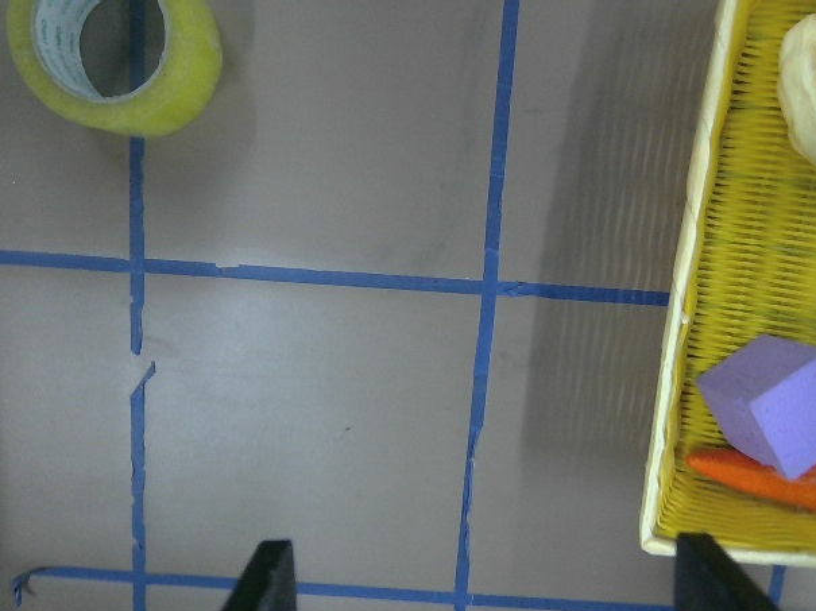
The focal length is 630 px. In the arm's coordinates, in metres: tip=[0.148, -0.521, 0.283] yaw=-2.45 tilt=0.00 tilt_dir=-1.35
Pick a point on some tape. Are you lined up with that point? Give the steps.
Tape: at (43, 27)
Where the gripper would land: (454, 367)
Offset right in the image ≈ -0.241 m
Offset up in the image ≈ 0.217 m
Image right, in the arm's axes = (cos(yaw), sin(yaw)) = (cos(-2.45), sin(-2.45)) = (-0.770, -0.638)
Image up, in the arm's axes = (-sin(yaw), cos(yaw)) = (0.638, -0.770)
Move = offset right × image right + offset up × image up = -0.241 × (-0.770, -0.638) + 0.217 × (0.638, -0.770) = (0.324, -0.013) m
Goal = tip + move = (0.148, -0.521) + (0.324, -0.013) = (0.472, -0.534) m
Distance to move = √(0.324² + (-0.013)²) = 0.324 m
Lined up (within 0.02 m)? 0.324 ≥ 0.02, so no
